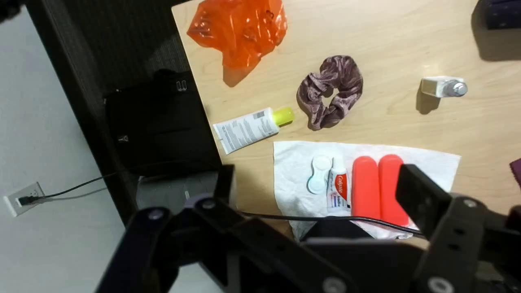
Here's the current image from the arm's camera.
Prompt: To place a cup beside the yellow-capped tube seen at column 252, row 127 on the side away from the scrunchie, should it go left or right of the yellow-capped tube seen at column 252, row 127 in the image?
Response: left

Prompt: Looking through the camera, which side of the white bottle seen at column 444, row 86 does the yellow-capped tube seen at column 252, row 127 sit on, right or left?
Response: left

